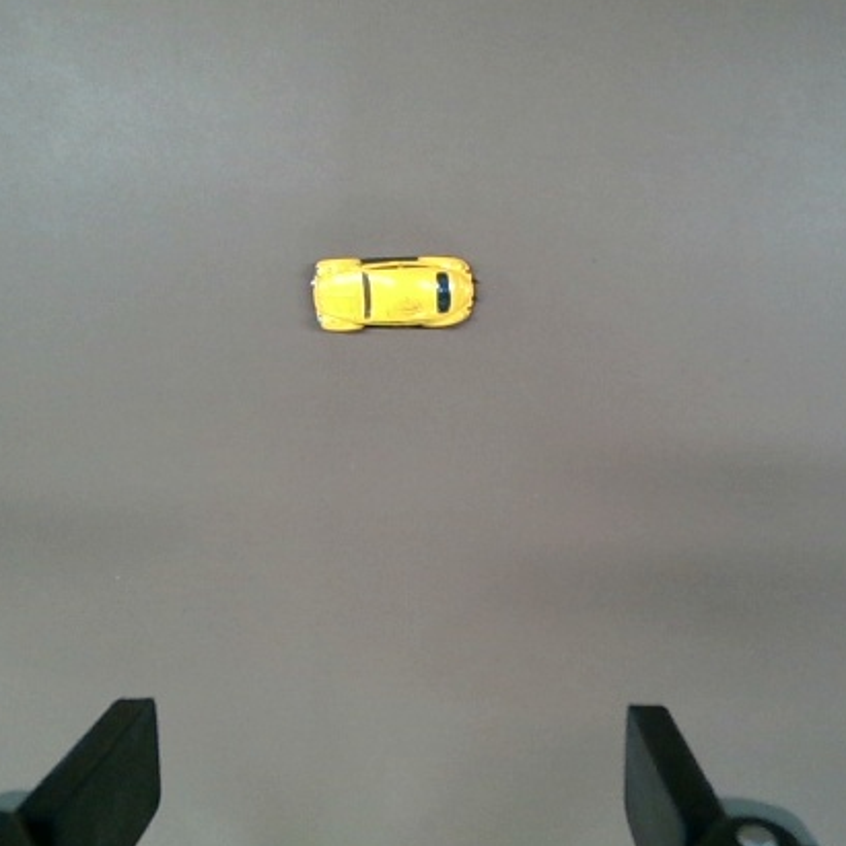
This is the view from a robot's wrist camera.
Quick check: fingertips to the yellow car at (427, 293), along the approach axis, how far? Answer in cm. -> 36.5 centimetres
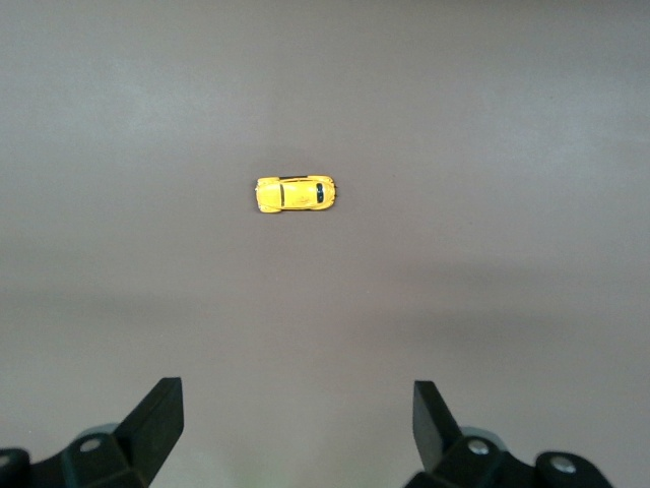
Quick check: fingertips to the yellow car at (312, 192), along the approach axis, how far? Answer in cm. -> 36.6 centimetres
